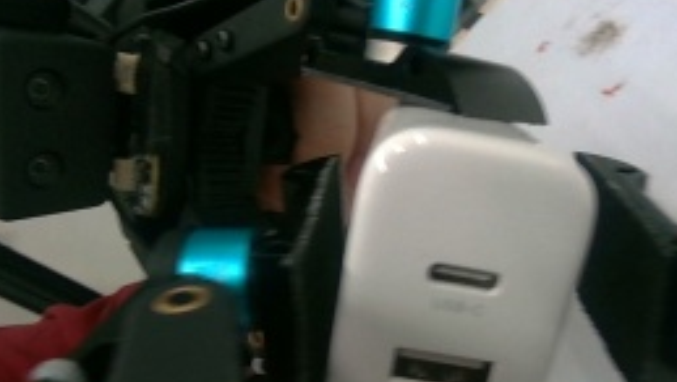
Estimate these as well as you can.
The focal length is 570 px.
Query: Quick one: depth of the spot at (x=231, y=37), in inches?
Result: Its depth is about 5.2 in.
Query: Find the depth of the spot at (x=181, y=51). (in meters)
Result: Maybe 0.149 m.
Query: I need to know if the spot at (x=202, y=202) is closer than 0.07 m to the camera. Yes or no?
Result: No.
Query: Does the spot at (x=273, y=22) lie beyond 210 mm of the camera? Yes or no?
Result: No.
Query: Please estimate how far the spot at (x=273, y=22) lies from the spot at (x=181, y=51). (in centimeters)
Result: About 3.7 cm, straight-line.
